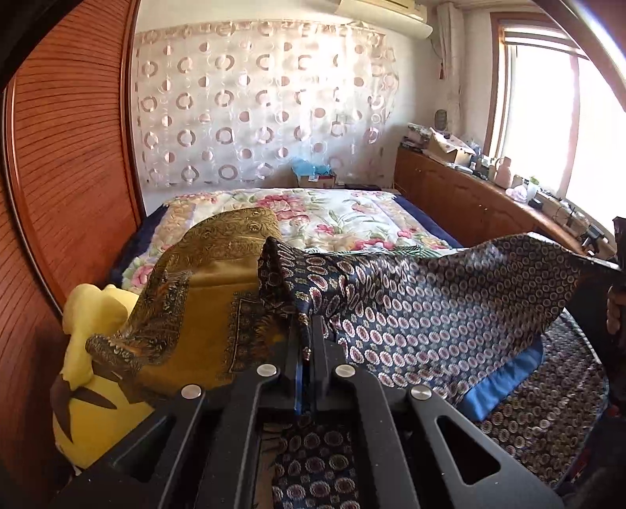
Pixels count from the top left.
> What distance separates the floral blanket near (344,216) from the camera?
~110.3 cm
> Compute the depth of the gold patterned cloth near (218,283) in camera coordinates.
~22.6 cm
> Using depth, how far is the gold patterned cloth near (218,283) from the cluttered wooden cabinet near (470,196)?
~159.0 cm
> I want to know how far the cluttered wooden cabinet near (470,196) is from the camera.
~129.5 cm
> Where along the depth axis is the surface at (250,203), counting from the camera?
~112.1 cm
> For this image, is the camera closer to the surface at (446,269) or not, when compared with the surface at (148,117)? Yes or no?
yes
> The surface at (199,277) — depth?
~23.1 cm
